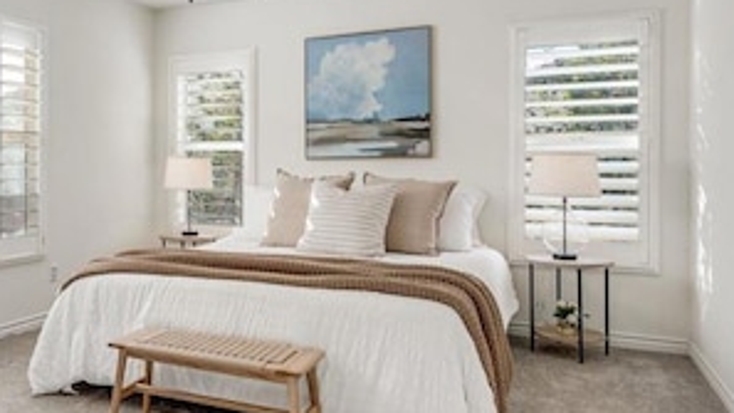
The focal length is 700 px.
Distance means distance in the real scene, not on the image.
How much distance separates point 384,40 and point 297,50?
0.71 metres

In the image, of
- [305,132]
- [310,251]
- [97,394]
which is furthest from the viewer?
[305,132]

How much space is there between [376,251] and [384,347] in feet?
4.60

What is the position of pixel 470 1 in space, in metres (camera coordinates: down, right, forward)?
(-1.46, 0.69, 5.18)

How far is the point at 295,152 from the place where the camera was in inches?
220

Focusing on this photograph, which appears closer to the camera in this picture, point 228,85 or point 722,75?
point 722,75

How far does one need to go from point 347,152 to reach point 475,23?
1.28 metres

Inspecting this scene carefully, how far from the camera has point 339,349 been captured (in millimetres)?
2946

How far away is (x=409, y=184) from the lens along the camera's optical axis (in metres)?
4.72

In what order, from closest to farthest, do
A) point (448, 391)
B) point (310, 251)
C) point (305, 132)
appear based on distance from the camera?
1. point (448, 391)
2. point (310, 251)
3. point (305, 132)

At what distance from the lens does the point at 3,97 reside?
13.8 feet

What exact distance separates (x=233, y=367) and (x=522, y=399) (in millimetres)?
1696

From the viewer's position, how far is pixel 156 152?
6.00 meters

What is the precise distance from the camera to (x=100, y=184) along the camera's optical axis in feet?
17.2

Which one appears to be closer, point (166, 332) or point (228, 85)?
point (166, 332)

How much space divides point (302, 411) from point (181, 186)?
294 cm

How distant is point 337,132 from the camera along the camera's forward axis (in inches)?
216

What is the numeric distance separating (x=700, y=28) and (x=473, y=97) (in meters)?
1.37

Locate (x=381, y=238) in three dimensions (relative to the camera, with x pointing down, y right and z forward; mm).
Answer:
(186, 56, 4324)

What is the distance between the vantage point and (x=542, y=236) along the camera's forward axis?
509 centimetres

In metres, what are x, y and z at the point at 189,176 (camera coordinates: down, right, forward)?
(-0.23, -1.39, 5.31)

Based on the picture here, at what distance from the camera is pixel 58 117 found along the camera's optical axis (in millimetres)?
4742
